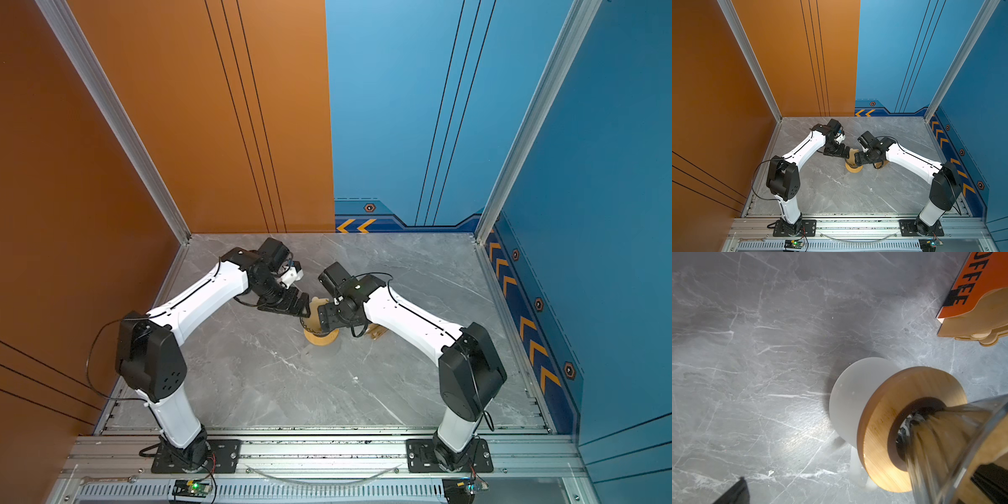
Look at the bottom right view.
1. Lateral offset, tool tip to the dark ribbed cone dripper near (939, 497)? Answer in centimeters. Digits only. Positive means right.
+4
